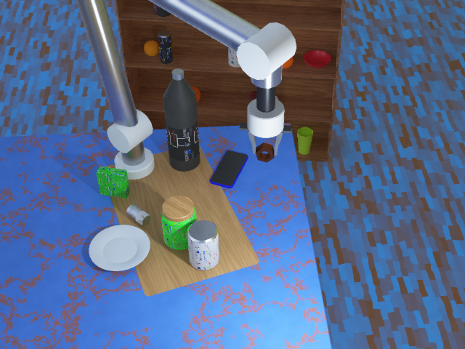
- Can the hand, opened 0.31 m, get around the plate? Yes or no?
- yes
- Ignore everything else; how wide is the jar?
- ~0.08 m
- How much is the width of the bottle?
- ~0.08 m
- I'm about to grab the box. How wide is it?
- ~0.08 m
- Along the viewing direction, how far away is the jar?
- ~1.79 m
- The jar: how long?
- ~0.14 m
